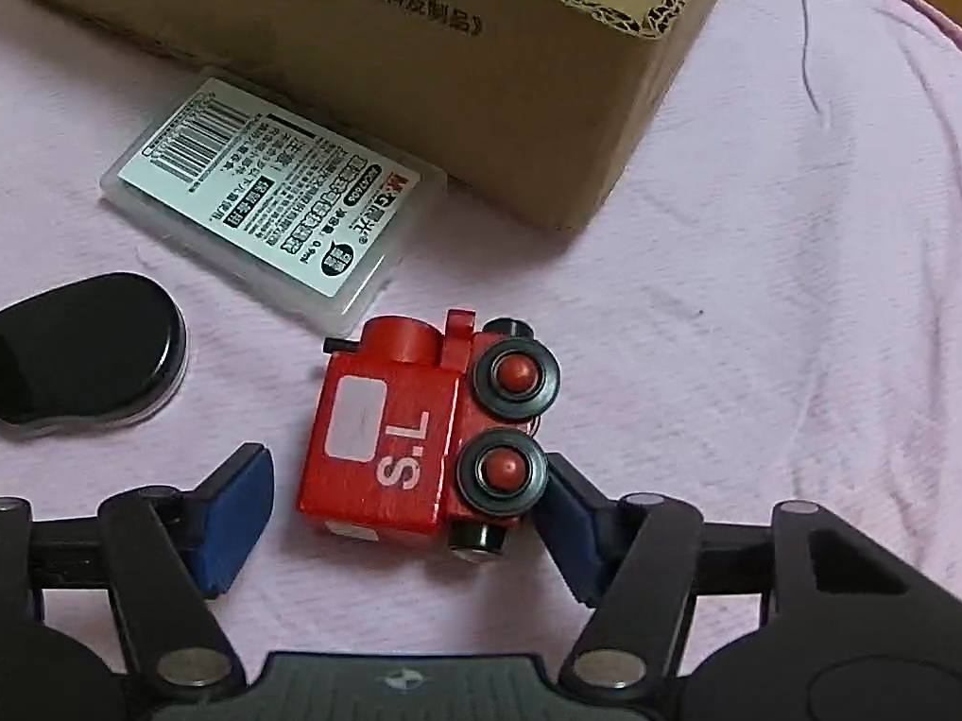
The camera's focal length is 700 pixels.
Would the black teardrop-shaped case at (x=77, y=353) be on the right or left hand side of a person facing the camera head-on?
=> right
If a crop mistakenly cut the black teardrop-shaped case at (x=77, y=353) out of the photo, which half was kept, left or right?
=> right
